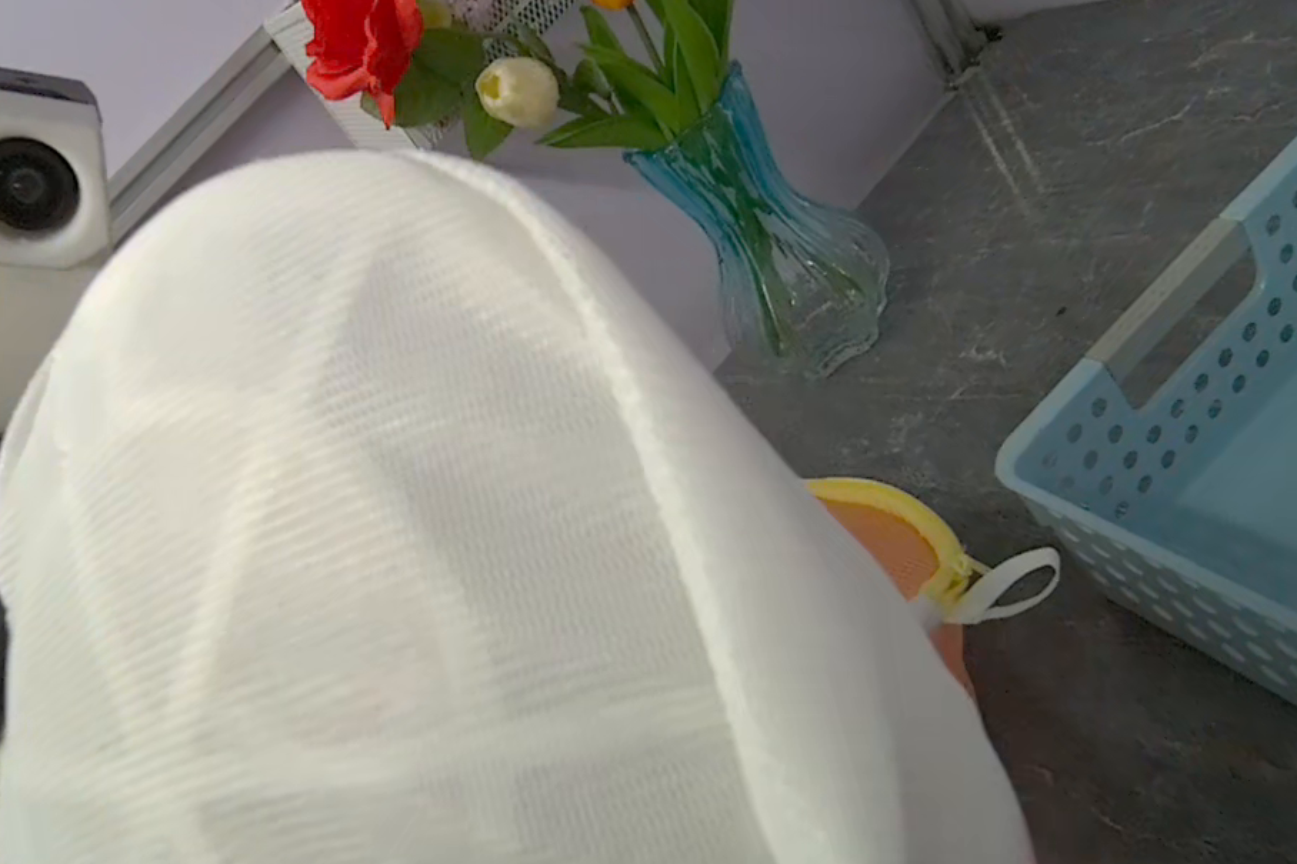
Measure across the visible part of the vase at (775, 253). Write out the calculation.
Real span ≈ 18.7 cm
Opposite edges: (680, 137), (857, 354)
Span in pixels = √((857 − 680)² + (354 − 137)²) = 280 px
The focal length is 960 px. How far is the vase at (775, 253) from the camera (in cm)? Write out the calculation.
Distance = focal length × real span / span in pixels = 960 × 18.7 / 280 = 64.1 cm
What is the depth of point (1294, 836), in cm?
32.8
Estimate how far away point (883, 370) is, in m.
0.621
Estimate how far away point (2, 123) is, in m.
0.186
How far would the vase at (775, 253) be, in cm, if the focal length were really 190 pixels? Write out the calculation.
Distance = focal length × real span / span in pixels = 190 × 18.7 / 280 = 12.7 cm
